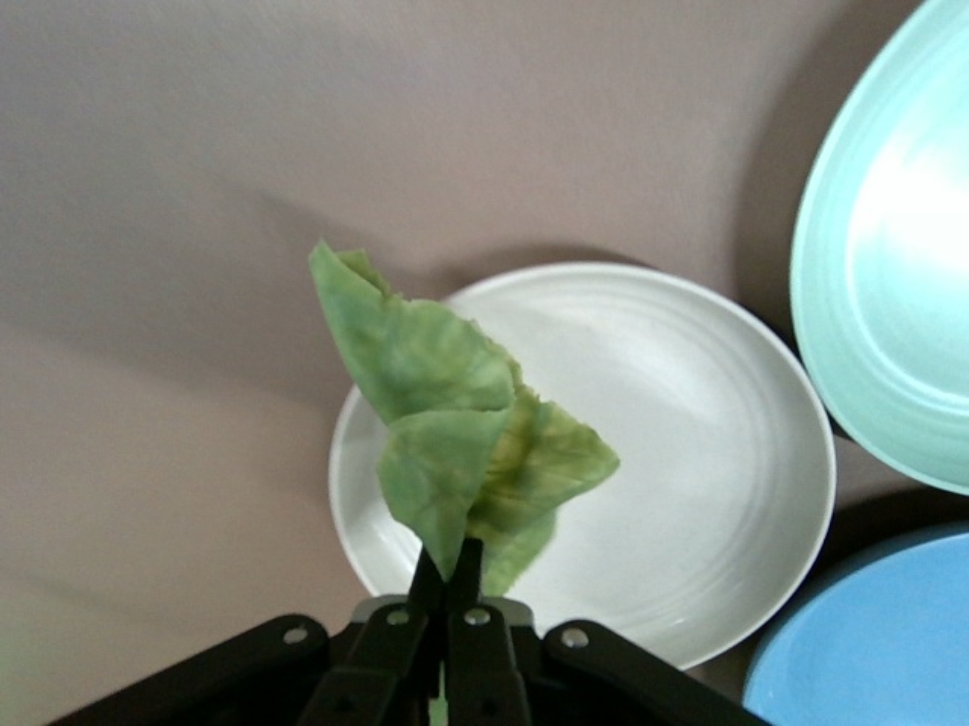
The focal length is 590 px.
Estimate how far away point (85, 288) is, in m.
0.241
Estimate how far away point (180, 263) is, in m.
0.234
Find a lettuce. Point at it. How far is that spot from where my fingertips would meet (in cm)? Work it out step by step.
Where the fingertips would meet: pixel (452, 591), depth ≈ 16.4 cm
Lettuce: pixel (482, 457), depth ≈ 14.4 cm
Forward = object depth − fingertip depth = 14.4 − 16.4 = -2.0 cm
Right of the fingertips ≈ 0.9 cm
Down from the fingertips ≈ -4.1 cm
Distance = √(forward² + right² + down²) = √((-2.0)² + 0.9² + (-4.1)²) = 4.6 cm
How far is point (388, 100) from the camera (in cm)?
20.7
